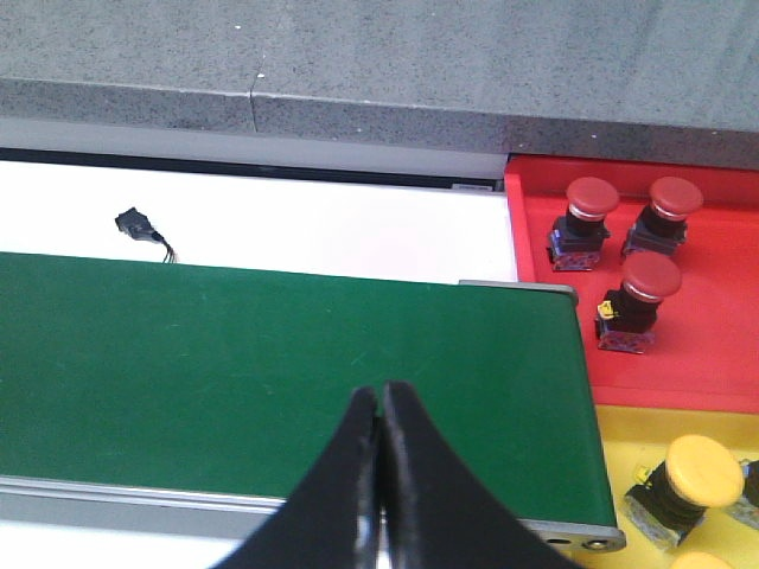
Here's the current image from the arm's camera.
Question: Estimate how much forward motion is left before the fingertips draw even with the yellow button at pixel (705, 473). Round it.
Answer: around 15 centimeters

Question: Should the end effector go left or right so it's aligned with the yellow button at pixel (705, 473)?
Answer: right

Question: Tool tip moves 40 centimeters along its heading. Still short of the red button at pixel (652, 277) afterwards? Write 1 for yes and 0 for no.
Answer: 0

Question: In this picture, the yellow tray at pixel (636, 435) is left of the gripper or right?
Answer: right

Question: How far forward along the gripper's axis does the yellow tray at pixel (636, 435) sit relative to the gripper's fingertips? Round it.
Answer: around 23 centimeters

Question: 40 centimeters forward along the gripper axis — would that still leave it short of the red tray at pixel (702, 362)? Write 1 for yes and 0 for no.
Answer: 0

Question: Along the gripper frame's vertical axis, how far is the yellow button at pixel (705, 473) from where the gripper points? Round it.
Answer: 13 centimeters down

